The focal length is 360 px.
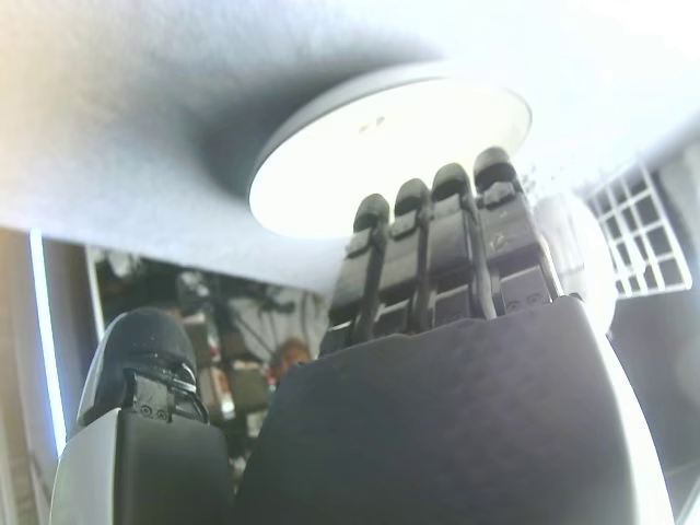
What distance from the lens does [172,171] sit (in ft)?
0.701

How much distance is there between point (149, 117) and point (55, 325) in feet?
1.455

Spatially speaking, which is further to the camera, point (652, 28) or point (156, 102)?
point (652, 28)

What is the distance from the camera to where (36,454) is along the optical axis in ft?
1.310

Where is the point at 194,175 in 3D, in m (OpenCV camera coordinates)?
(-0.113, -0.065, 0.225)

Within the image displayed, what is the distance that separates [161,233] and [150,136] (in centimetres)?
12.6

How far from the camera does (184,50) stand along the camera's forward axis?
0.461 feet

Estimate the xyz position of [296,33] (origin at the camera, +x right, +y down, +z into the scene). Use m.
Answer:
(-0.032, -0.103, 0.150)

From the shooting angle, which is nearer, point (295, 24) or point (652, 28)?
point (295, 24)

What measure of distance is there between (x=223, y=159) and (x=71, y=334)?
0.431 metres

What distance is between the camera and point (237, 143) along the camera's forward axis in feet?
0.684

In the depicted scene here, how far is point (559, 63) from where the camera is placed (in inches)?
9.11

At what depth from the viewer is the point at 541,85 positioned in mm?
249

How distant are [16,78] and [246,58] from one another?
0.273 feet

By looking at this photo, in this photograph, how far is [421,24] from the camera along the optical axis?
166 mm

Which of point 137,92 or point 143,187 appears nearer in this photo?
point 137,92

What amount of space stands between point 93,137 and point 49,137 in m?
0.017

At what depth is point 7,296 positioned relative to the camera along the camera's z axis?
408 mm

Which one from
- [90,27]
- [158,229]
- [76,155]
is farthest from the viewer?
[158,229]

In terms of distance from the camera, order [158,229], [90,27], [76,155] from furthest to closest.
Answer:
[158,229], [76,155], [90,27]

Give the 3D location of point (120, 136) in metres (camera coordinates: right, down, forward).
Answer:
(-0.123, -0.069, 0.172)

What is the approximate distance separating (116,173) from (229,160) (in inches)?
2.37

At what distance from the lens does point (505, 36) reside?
0.630 ft
